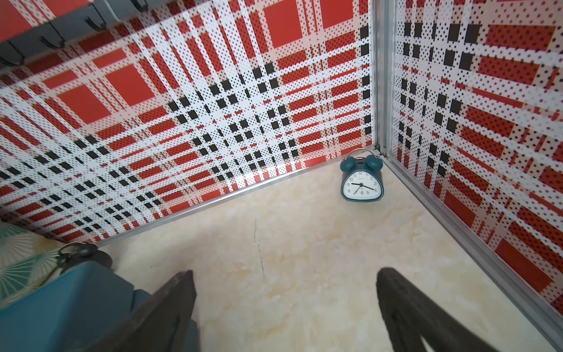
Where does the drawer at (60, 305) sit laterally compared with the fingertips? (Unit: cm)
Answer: Left by 21.8 centimeters
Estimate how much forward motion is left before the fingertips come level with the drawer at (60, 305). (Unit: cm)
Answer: ~5.4 centimeters
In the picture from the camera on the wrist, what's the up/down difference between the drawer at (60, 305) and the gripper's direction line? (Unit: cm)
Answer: Down by 10.5 centimeters
